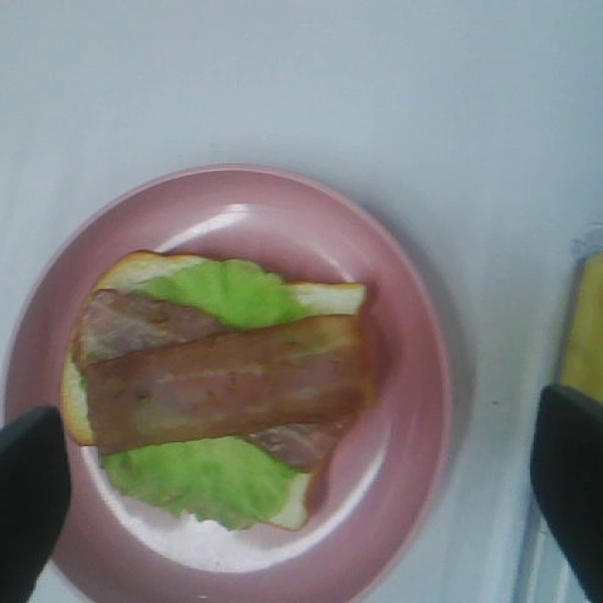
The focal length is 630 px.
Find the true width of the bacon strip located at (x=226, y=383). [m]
0.043 meters or so.
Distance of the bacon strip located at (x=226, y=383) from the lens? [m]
It's about 0.271 meters away.
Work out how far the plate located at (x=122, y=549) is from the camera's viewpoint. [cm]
Its depth is about 28.7 centimeters.
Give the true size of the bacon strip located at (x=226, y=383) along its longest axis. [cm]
It's 12.4 centimeters long.
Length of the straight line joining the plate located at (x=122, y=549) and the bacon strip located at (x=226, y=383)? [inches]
I get 3.7 inches.
